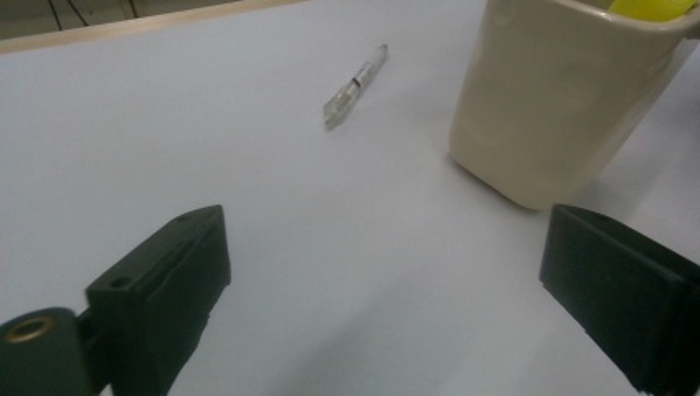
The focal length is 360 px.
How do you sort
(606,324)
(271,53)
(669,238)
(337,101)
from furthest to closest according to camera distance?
(271,53) → (337,101) → (669,238) → (606,324)

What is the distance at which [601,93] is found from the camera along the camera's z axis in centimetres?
14.8

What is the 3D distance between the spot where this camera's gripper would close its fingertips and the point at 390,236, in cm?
8.1

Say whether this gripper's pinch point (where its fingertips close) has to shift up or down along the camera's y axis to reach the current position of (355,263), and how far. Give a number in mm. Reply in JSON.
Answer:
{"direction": "down", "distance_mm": 26}

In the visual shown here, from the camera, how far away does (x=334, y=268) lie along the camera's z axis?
0.575 ft

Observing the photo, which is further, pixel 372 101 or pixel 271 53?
pixel 271 53

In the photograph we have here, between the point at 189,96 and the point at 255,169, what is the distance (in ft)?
0.341

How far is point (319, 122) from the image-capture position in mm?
261

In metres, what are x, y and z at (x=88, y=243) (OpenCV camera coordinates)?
(-0.130, 0.023, 0.177)

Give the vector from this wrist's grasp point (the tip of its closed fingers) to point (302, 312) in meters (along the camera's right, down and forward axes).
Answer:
(-0.031, 0.045, 0.046)

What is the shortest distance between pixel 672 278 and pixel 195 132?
0.822ft

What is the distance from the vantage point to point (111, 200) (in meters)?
0.197

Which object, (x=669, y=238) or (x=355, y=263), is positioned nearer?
(x=355, y=263)

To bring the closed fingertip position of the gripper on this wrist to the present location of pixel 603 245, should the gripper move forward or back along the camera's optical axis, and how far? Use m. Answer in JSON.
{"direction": "back", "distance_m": 0.038}

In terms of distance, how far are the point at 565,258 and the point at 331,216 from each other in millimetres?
129

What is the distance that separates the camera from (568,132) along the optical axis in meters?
0.164

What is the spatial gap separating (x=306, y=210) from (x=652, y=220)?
206 mm

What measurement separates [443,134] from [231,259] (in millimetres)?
170

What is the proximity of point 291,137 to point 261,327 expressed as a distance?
135mm

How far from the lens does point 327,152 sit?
0.238 metres

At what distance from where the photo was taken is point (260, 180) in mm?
215

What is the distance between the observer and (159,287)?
0.063 meters

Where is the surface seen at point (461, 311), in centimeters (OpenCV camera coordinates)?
(5.2, 5.2, 16.3)

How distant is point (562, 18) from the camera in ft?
0.478

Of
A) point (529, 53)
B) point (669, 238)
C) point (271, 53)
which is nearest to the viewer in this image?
point (529, 53)

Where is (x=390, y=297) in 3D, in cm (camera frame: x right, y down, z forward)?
(1.9, 4.7, 16.6)
